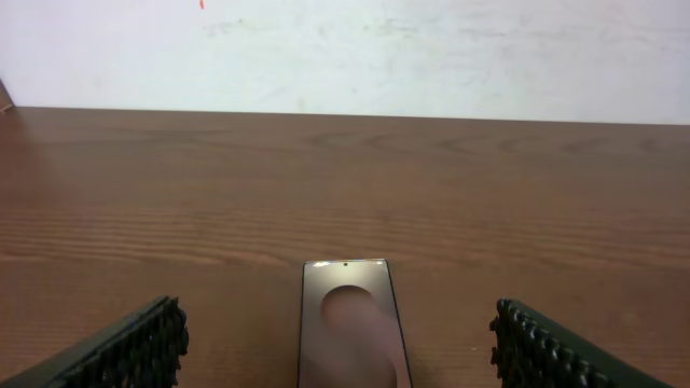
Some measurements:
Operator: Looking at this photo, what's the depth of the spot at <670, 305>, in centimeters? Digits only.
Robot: 30.1
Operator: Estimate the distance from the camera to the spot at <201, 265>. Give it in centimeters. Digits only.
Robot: 31.7
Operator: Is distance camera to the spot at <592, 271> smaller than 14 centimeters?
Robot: no
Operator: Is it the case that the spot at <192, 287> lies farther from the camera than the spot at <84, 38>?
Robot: no
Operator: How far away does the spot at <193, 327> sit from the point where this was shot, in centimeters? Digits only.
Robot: 26.7
